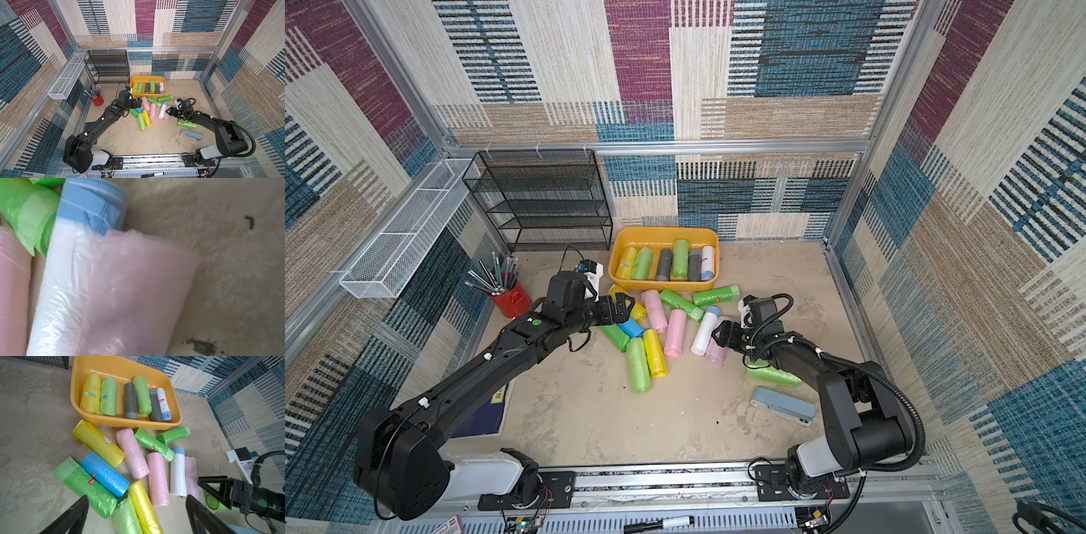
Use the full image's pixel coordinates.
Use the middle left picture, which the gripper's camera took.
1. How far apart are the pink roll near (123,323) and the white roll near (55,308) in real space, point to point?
Roughly 2.0 inches in a straight line.
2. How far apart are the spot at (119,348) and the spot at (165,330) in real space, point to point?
Roughly 1.0 inches in a straight line.
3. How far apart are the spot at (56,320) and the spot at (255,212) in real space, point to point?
Roughly 5.0 inches in a straight line.
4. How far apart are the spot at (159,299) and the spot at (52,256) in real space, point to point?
Roughly 2.8 inches in a straight line.
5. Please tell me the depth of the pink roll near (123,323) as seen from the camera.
Maybe 3.7 inches.
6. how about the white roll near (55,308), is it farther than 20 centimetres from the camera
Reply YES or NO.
NO
